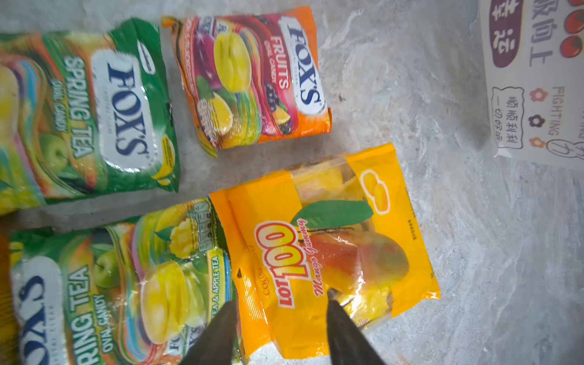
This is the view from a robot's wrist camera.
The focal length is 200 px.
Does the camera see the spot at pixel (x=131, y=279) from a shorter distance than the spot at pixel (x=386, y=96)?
Yes.
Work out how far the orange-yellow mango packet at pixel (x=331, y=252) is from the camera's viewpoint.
The camera is 14.2 cm from the orange-yellow mango packet at pixel (x=331, y=252).
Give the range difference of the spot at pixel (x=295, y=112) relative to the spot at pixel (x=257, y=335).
By about 3.9 cm.
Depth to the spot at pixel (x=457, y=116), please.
Depth: 30.4 cm.
